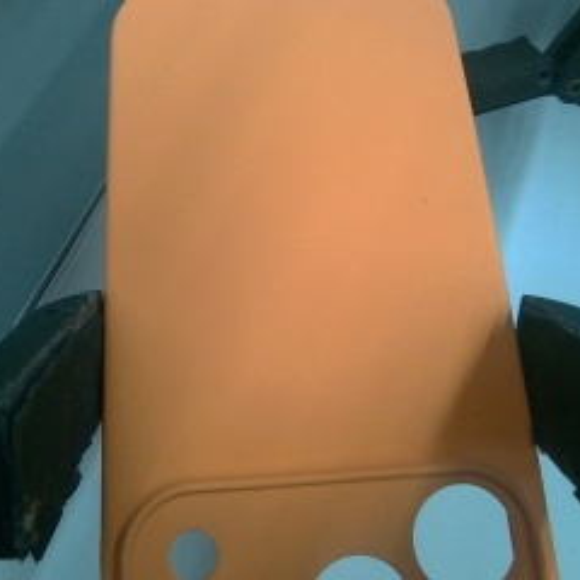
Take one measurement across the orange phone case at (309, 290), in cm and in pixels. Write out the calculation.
Real size ≈ 6.6 cm
Endpoints: (107, 290), (503, 290)
Size in pixels = 503 - 107 = 396 px
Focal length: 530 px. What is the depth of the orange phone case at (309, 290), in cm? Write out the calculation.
Distance from the camera = focal length · real size / size in pixels = 530 · 6.6 / 396 = 8.8 cm
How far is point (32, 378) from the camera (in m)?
0.066
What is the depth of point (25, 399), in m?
0.063
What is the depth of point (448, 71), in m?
0.098
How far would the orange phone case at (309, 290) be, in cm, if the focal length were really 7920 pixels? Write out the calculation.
Distance from the camera = focal length · real size / size in pixels = 7920 · 6.6 / 396 = 132.0 cm
